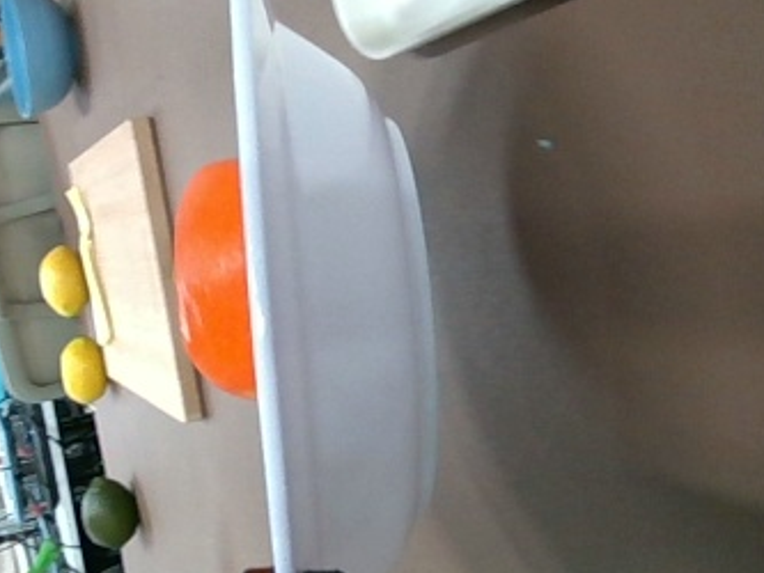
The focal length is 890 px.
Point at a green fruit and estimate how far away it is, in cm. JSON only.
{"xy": [111, 512], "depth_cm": 105.3}
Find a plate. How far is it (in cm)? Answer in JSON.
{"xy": [331, 207], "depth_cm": 18.6}
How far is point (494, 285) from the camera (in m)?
0.30
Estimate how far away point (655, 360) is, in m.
0.24
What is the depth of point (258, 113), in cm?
16.7
